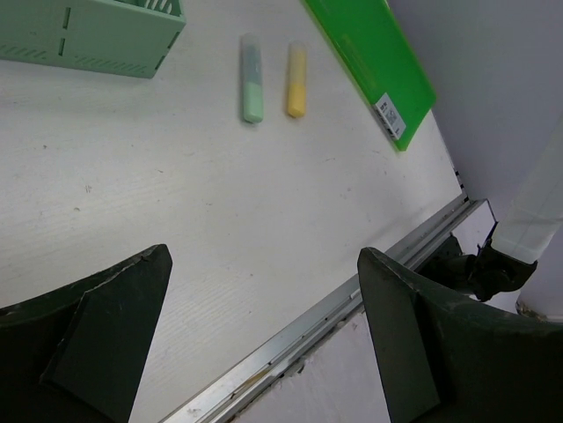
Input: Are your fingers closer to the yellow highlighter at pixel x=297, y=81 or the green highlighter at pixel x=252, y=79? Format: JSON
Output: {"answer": "green highlighter"}
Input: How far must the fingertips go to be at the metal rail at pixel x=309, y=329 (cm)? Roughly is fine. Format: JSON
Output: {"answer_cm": 28}
